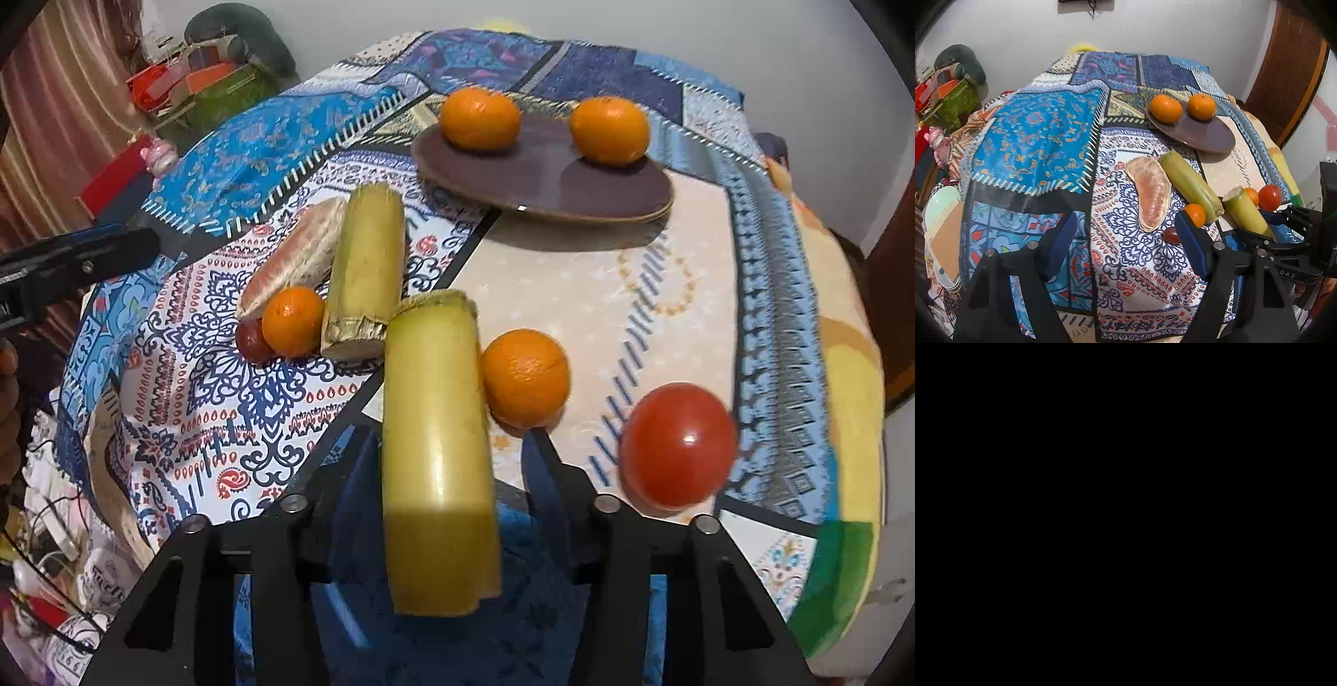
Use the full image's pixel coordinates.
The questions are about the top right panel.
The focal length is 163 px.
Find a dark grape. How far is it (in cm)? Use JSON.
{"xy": [1171, 235], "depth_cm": 16.3}
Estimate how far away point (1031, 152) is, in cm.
21.2
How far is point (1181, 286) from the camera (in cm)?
12.8
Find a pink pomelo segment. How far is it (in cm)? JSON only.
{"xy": [1152, 195], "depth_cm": 19.1}
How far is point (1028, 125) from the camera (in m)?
0.225
